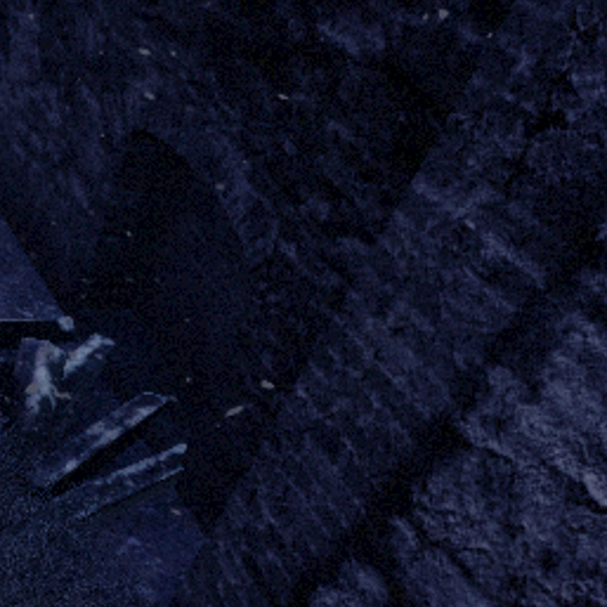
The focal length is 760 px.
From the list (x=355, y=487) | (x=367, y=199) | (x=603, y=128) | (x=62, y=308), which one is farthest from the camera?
(x=62, y=308)

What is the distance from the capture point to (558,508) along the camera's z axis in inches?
62.8

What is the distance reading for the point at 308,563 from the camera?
2092 millimetres

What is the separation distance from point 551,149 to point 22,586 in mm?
2386

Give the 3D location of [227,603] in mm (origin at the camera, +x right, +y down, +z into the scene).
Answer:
(-239, 978, 2351)

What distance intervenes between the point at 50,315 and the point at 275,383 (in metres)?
2.17

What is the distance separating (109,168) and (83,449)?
170cm

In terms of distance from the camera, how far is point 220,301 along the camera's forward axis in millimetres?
4347

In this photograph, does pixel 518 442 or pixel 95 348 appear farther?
pixel 95 348

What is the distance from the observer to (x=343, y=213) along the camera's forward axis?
315 centimetres

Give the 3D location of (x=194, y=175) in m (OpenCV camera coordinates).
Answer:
(-0.66, -0.72, 4.58)

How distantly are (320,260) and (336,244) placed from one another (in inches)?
4.2

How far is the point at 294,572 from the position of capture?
213 centimetres

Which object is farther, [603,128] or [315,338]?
[315,338]

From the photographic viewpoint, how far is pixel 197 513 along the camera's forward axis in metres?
3.88

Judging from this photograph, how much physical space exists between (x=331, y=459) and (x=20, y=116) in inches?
171

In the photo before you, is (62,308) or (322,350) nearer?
(322,350)

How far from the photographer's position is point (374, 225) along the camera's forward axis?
304 centimetres

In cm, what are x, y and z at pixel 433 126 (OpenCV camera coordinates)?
(40, -57, 286)

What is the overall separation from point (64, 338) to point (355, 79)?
7.68 feet

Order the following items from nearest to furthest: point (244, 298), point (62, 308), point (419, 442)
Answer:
1. point (419, 442)
2. point (244, 298)
3. point (62, 308)

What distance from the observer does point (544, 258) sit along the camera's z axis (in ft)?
5.47

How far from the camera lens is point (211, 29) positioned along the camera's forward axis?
376 centimetres
